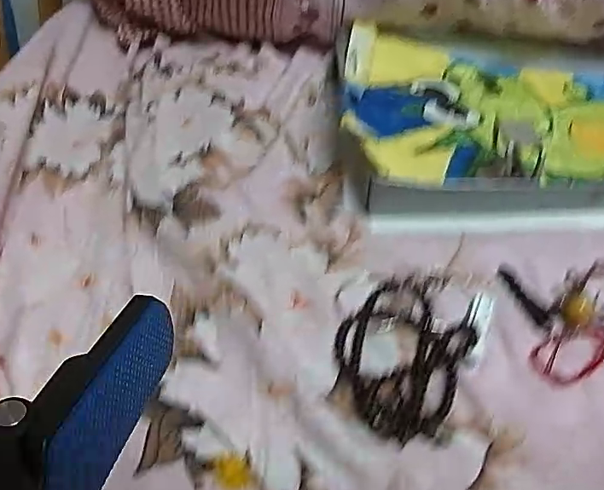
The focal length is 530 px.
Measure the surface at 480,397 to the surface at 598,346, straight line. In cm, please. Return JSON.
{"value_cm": 8.6}
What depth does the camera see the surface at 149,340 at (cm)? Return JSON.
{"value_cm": 10.8}
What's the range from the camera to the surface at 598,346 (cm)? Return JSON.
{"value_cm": 27.0}
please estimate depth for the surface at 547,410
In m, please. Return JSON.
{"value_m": 0.241}
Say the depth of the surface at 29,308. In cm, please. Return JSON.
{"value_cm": 26.7}
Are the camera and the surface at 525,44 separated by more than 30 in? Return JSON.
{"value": false}
